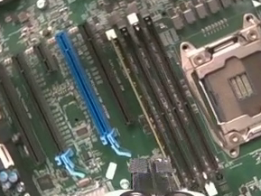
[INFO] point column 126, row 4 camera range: 29 cm
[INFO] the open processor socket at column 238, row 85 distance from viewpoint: 29 cm
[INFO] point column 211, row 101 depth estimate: 29 cm
